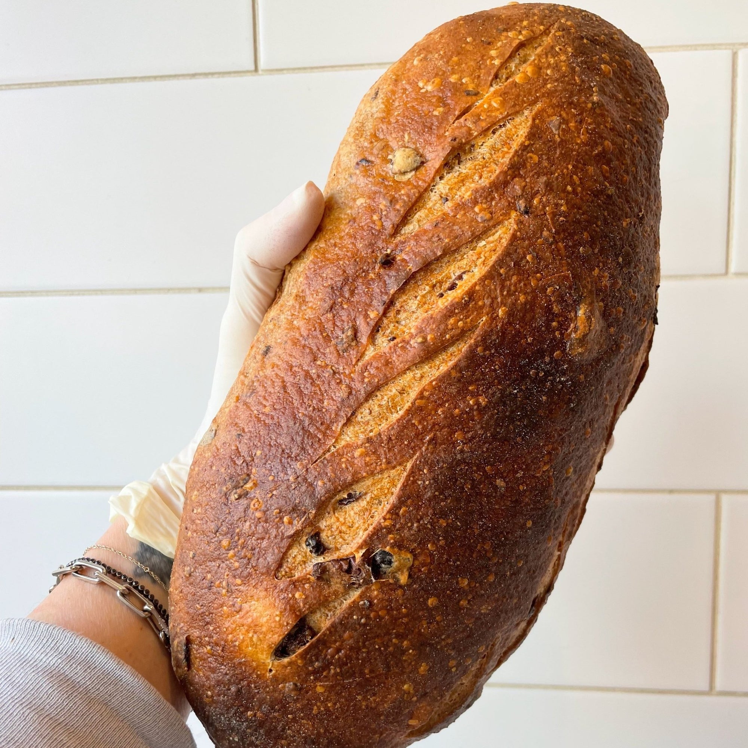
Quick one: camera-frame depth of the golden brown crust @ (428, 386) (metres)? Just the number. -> 0.310
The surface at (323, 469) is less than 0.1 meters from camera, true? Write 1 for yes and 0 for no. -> 0
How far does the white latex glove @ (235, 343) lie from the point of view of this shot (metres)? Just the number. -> 0.443
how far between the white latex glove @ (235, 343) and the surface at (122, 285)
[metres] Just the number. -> 0.115
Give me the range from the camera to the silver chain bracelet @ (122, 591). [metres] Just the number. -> 0.387
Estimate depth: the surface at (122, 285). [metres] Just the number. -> 0.519
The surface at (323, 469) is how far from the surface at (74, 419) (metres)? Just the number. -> 0.280
